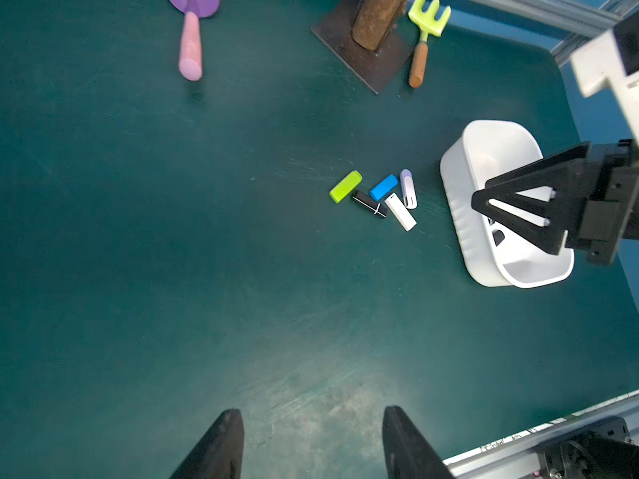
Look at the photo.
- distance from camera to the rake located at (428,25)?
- The rake located at (428,25) sits 494 millimeters from the camera.
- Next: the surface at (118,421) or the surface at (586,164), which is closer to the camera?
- Of the surface at (118,421) and the surface at (586,164), the one in front from the camera's view is the surface at (586,164).
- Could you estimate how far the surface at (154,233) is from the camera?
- Relative to the camera, the surface at (154,233) sits at a depth of 296 millimeters.
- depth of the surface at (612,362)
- From the lens, the surface at (612,362) is about 466 millimeters away.
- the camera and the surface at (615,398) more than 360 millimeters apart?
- yes
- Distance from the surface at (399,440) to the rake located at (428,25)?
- Measured in 3D, the distance from the rake located at (428,25) to the surface at (399,440) is 614 millimeters.
